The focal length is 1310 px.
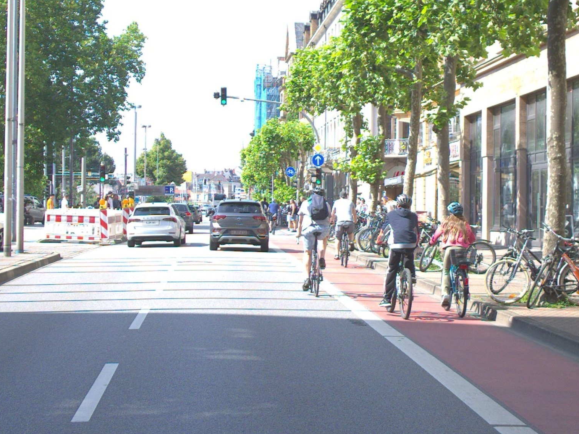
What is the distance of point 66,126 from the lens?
76593mm

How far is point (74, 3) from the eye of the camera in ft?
250

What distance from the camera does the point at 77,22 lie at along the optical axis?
77981mm

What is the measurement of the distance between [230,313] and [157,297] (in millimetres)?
2940

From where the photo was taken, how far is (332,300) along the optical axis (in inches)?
785

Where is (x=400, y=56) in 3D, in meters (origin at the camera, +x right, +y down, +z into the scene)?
(2.48, -3.56, 29.23)

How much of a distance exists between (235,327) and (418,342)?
7.57 feet

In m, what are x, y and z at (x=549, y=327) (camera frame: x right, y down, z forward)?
(3.05, 1.29, 15.41)

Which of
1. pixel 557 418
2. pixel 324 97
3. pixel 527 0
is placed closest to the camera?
pixel 557 418

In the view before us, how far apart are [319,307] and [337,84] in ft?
70.2

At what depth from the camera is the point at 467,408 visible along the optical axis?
987 centimetres

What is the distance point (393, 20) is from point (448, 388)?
16.8 m

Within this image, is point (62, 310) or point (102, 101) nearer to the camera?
point (62, 310)

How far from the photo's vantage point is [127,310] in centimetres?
1760

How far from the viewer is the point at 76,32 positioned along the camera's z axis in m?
79.3

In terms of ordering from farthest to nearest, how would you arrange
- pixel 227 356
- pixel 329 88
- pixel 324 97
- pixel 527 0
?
pixel 324 97 → pixel 329 88 → pixel 527 0 → pixel 227 356

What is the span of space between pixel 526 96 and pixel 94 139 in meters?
39.1

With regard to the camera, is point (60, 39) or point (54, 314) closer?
point (54, 314)

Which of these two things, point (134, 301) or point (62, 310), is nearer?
point (62, 310)

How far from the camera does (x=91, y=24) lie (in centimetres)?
7962

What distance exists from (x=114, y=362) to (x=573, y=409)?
4.28 m

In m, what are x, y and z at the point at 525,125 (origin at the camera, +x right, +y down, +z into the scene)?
(7.42, -2.84, 41.24)

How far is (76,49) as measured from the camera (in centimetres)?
7817
